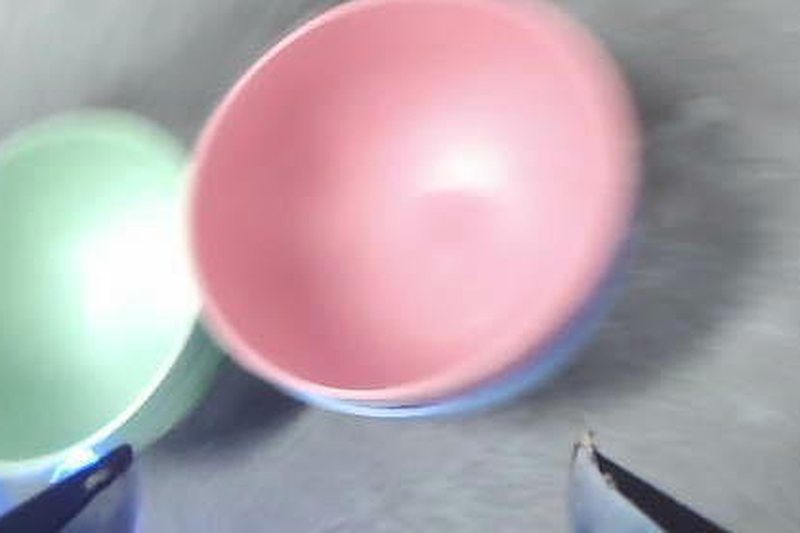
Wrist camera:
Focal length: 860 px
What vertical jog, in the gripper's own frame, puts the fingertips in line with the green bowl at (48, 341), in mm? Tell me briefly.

Move the gripper 89mm down.

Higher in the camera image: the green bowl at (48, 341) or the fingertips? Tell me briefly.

The green bowl at (48, 341) is higher in the camera image.

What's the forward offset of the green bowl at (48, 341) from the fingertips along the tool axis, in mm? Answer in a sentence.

Along where the gripper points, the separation between its tips and the green bowl at (48, 341) is 251mm.

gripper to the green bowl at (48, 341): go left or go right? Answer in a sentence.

With the gripper as reference, the green bowl at (48, 341) sits to the left.

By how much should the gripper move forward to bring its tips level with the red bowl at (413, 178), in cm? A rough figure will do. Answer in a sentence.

Ignoring sideways offset, the red bowl at (413, 178) is ahead of the fingertips along the approach axis by 23cm.

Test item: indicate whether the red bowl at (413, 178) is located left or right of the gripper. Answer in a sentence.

For alignment with the red bowl at (413, 178), the direction of travel is right.

